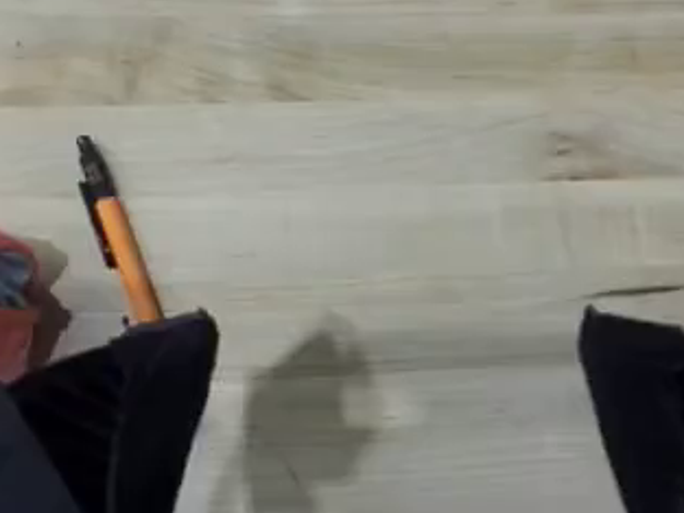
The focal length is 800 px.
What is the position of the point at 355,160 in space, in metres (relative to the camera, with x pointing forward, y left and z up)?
(0.398, -0.007, 0.048)

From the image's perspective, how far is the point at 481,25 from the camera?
16.26 inches

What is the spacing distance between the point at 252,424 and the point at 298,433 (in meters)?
0.02

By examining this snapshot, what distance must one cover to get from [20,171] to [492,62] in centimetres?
23.8

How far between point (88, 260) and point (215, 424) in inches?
3.85

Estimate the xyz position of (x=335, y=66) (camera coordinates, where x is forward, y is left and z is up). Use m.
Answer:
(0.407, 0.003, 0.096)

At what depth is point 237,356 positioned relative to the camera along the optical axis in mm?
379

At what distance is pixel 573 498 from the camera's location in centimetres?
37.0

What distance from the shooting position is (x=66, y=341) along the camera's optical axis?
37.8cm

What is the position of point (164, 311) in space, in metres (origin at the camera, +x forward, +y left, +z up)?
(0.382, 0.083, -0.026)

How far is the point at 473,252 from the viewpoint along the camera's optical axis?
15.39 inches

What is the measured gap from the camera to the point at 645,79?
410 mm

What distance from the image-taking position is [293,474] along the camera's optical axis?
369mm

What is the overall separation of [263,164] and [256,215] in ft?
0.08

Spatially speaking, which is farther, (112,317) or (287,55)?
(287,55)

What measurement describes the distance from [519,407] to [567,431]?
0.085 feet

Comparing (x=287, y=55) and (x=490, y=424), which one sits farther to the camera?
(x=287, y=55)

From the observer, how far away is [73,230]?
15.27 inches

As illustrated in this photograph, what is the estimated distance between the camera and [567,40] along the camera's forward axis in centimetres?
41.3

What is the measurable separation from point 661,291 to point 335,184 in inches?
6.72

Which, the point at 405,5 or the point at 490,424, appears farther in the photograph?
the point at 405,5
